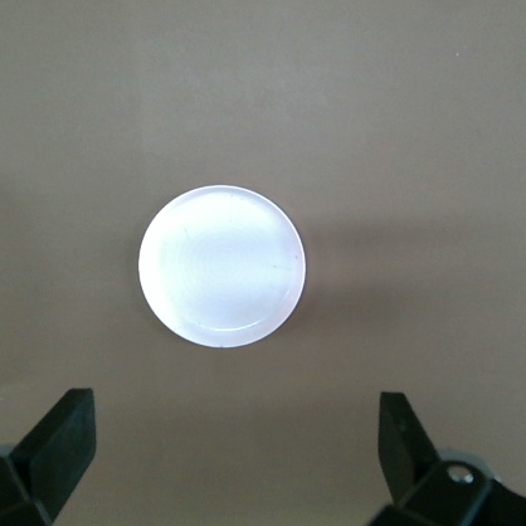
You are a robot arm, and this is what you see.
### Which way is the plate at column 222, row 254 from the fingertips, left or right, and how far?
left 4.4 centimetres

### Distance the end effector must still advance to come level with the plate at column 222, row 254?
39.2 centimetres

